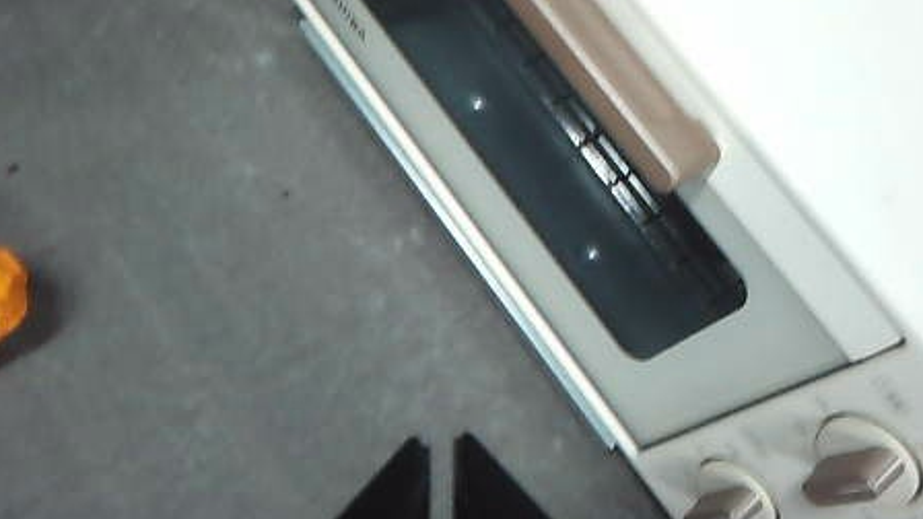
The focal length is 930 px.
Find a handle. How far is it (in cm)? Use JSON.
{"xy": [664, 143], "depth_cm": 29.4}
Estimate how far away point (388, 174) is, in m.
0.48
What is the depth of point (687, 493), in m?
0.41
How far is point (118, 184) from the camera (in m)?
0.43
